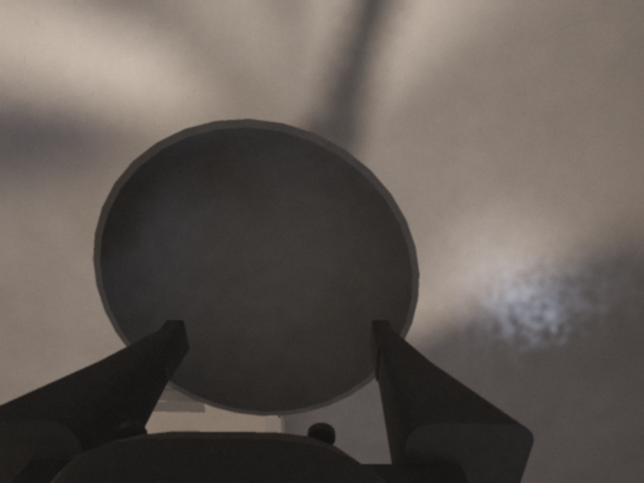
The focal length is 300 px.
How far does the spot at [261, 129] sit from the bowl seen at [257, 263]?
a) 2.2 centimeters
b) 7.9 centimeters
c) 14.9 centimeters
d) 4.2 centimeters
b)
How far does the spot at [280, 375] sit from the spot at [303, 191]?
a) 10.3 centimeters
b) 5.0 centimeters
a)
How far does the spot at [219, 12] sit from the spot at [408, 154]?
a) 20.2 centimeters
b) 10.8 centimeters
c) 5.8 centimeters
b)
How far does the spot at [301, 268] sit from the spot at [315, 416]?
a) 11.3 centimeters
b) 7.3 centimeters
a)
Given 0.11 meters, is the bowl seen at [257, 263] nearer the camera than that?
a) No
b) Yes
a)
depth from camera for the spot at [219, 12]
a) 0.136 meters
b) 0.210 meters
a)
